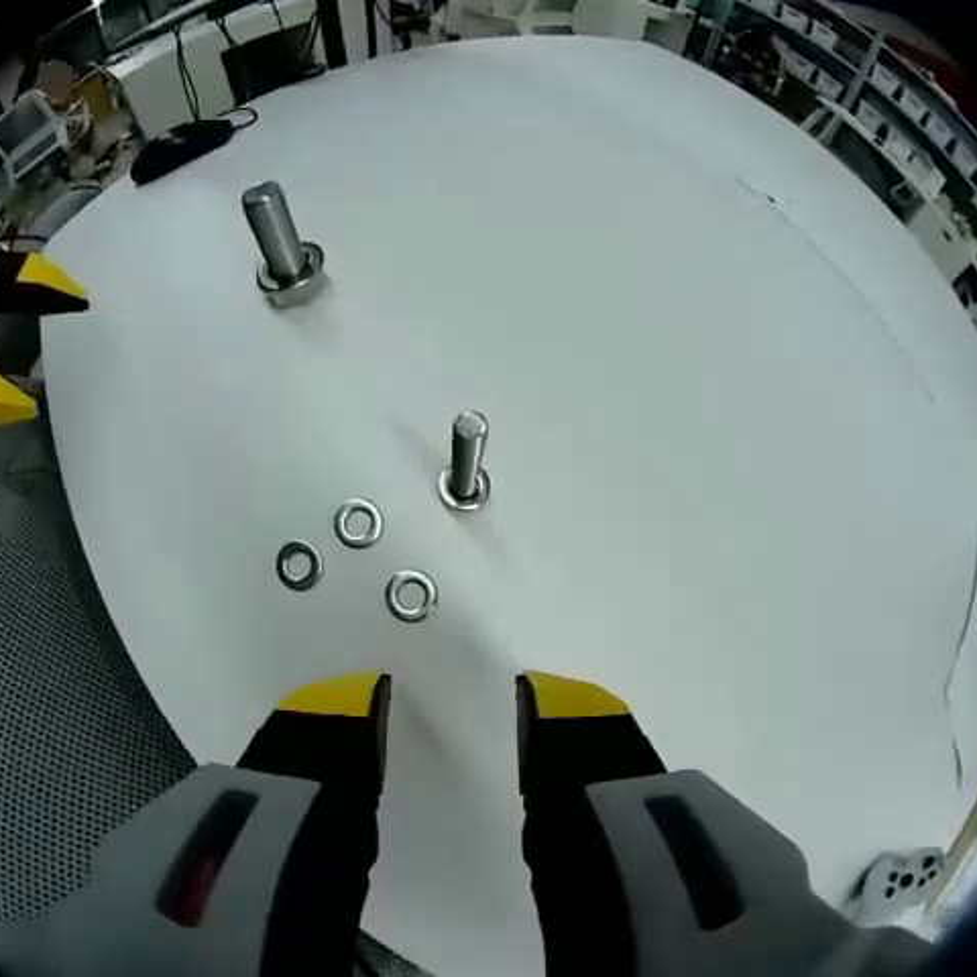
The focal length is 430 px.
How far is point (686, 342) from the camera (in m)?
0.192
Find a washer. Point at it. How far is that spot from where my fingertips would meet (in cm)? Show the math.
Where the fingertips would meet: at (469, 663), depth ≈ 12.8 cm
Washer: at (412, 579), depth ≈ 16.2 cm
Ahead = object depth - fingertip depth = 16.2 - 12.8 = 3.4 cm
Right of the fingertips ≈ -2.0 cm
Down from the fingertips ≈ -2.0 cm
Straight-line distance = sqrt(ahead^2 + right^2 + down^2) = sqrt(3.4^2 + (-2.0)^2 + (-2.0)^2) = 4.4 cm
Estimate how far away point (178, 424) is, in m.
0.185
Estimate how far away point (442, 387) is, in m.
0.185
